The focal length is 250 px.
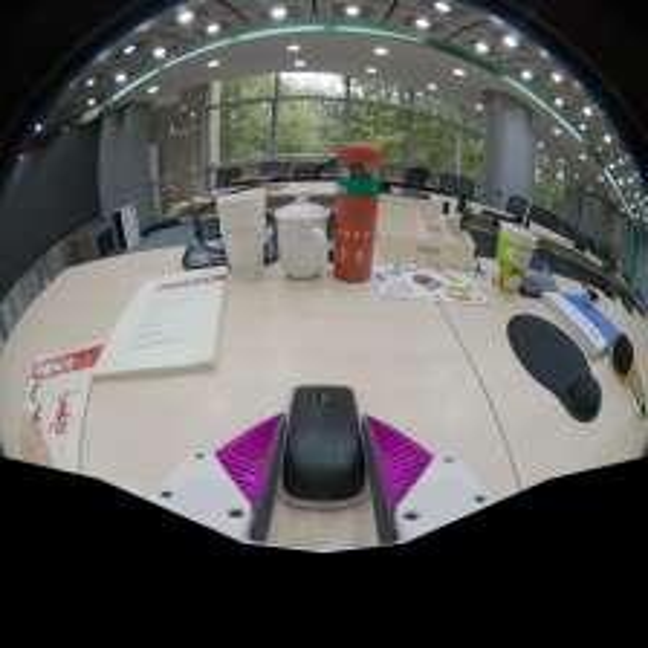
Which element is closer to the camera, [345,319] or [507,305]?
[345,319]

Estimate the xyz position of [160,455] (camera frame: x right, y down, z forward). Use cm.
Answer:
(-13.9, 11.3, 15.8)

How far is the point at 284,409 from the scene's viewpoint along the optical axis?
0.21m

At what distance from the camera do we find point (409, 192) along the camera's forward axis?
144.1 centimetres

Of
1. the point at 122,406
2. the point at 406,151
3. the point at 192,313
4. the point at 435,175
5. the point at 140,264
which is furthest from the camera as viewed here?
the point at 435,175

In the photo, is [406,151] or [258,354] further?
[406,151]

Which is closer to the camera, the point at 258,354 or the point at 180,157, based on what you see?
the point at 258,354

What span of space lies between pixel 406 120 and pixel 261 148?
118.23 inches

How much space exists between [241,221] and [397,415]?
327mm

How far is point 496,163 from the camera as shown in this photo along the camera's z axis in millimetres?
2662

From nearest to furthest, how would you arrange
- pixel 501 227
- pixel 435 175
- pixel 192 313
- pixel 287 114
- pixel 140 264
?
pixel 192 313 → pixel 501 227 → pixel 140 264 → pixel 287 114 → pixel 435 175

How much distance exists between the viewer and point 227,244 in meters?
0.37

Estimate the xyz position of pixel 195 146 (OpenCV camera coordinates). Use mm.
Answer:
(-2562, -3512, 3557)

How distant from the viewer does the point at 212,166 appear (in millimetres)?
3935

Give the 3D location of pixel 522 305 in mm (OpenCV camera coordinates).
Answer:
(389, -35, 382)

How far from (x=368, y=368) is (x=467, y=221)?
0.44m

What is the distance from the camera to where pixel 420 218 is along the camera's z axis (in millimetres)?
502

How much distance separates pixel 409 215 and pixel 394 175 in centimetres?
500.9

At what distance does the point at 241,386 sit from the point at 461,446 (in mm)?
212

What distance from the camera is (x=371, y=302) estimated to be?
36.3 centimetres

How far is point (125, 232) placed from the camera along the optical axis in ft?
9.30

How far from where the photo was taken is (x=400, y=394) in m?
0.23

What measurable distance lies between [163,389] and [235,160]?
5.35m
